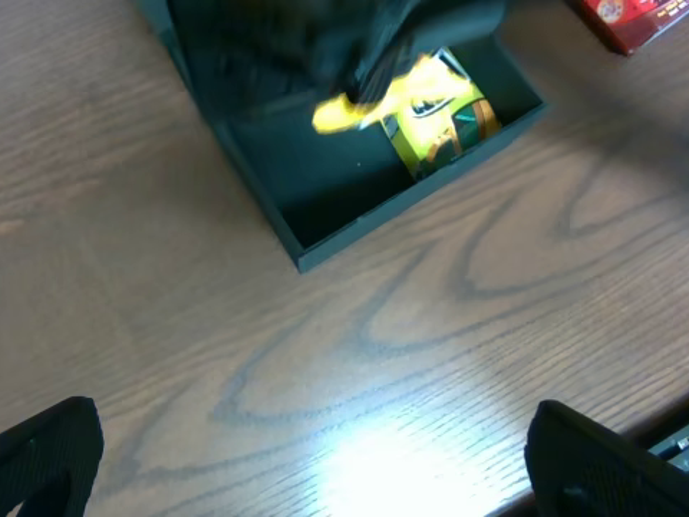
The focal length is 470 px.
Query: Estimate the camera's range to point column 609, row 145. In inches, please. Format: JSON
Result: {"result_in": 16.0}
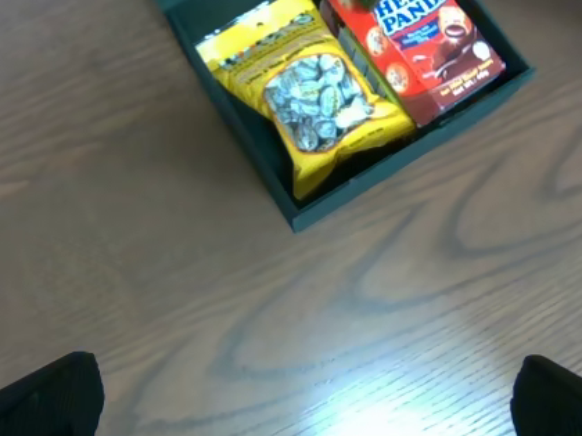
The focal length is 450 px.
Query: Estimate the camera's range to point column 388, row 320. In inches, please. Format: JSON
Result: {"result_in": 14.1}
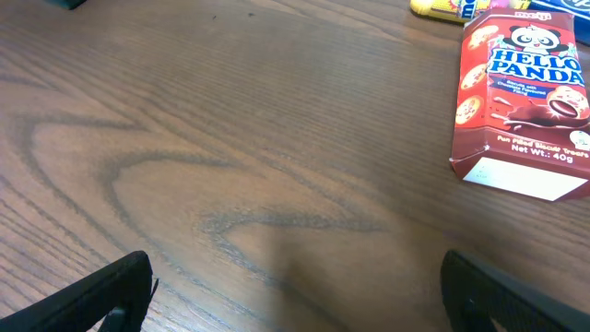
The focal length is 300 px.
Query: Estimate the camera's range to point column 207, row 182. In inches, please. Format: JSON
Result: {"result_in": 8.4}
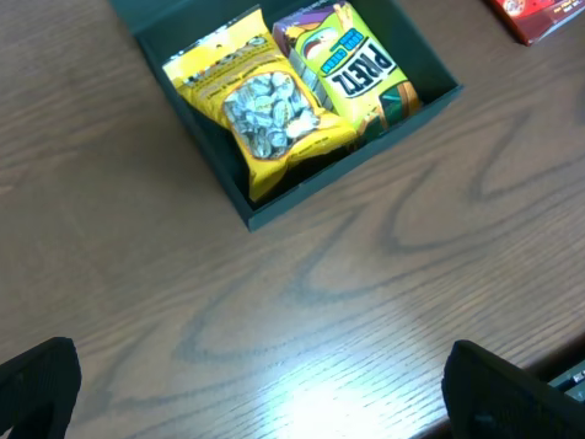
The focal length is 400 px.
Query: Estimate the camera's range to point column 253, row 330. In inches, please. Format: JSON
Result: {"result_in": 14.1}
